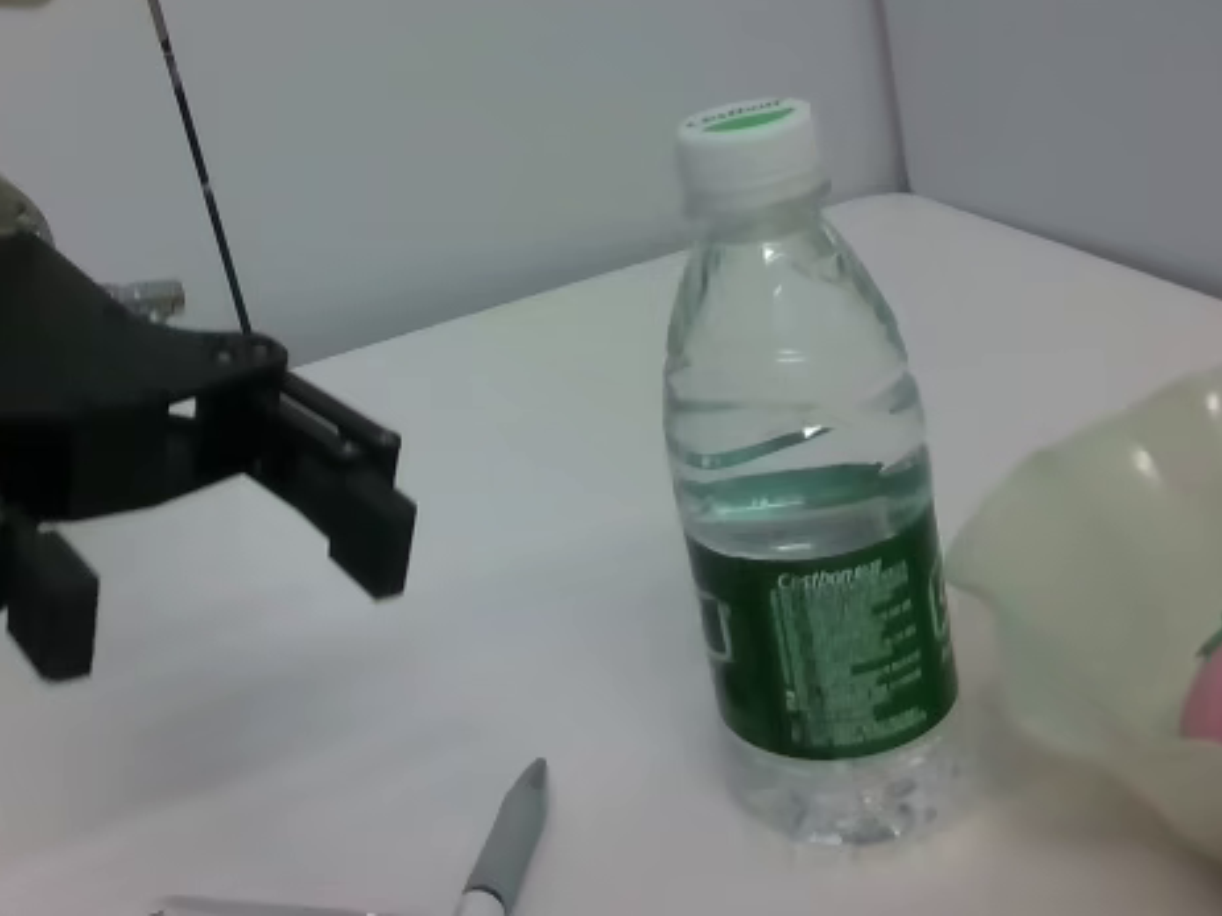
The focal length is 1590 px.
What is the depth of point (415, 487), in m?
0.63
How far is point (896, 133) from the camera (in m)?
0.85
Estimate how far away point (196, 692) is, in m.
0.52
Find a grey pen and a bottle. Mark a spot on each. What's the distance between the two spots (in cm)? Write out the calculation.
Grey pen: pixel (500, 875), depth ~ 38.9 cm
Bottle: pixel (798, 455), depth ~ 35.5 cm
Difference across the image ~ 12.4 cm
Depth difference = 38.9 - 35.5 = 3.4 cm
Distance = sqrt(difference across the image**2 + depth difference**2) = sqrt(12.4**2 + 3.4**2) = 12.9 cm
